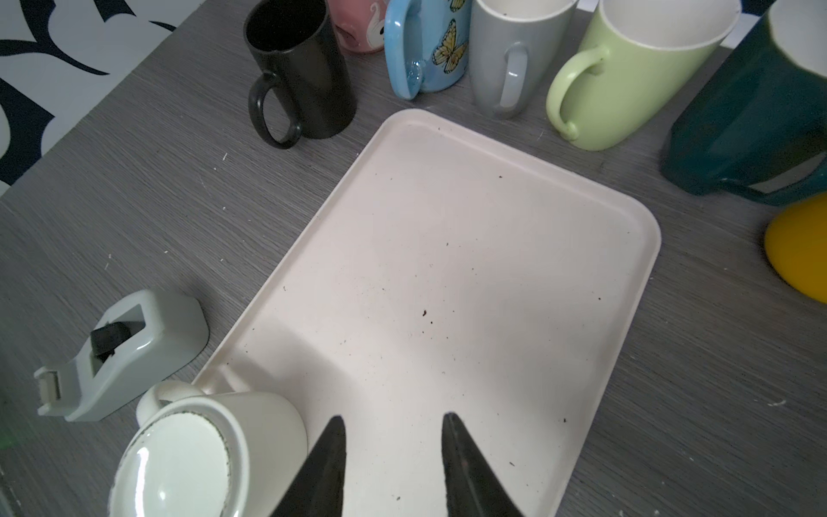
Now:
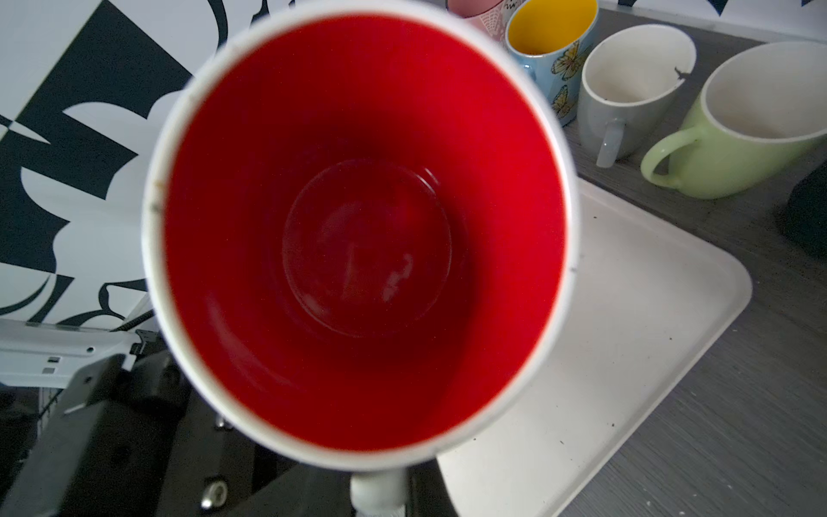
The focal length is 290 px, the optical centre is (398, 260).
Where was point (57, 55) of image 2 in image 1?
out of view
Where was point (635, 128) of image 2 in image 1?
[534, 62]
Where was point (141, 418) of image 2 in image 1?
out of view
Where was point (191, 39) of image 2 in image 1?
out of view
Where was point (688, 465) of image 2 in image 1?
[648, 446]
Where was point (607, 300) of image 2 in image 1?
[529, 268]
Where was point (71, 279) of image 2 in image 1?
out of view
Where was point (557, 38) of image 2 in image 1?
out of view
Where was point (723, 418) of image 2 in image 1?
[666, 377]
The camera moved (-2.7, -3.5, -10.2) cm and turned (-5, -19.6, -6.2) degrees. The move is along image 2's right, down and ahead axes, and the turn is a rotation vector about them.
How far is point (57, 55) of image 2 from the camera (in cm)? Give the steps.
Match in image 1: out of view, so can't triangulate
Estimated depth ≈ 39.8 cm
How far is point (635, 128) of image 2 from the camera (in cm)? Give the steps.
Match in image 1: (534, 62)
Lens distortion: small, but non-square pixels can throw off triangulation
Estimated depth ≈ 26.9 cm
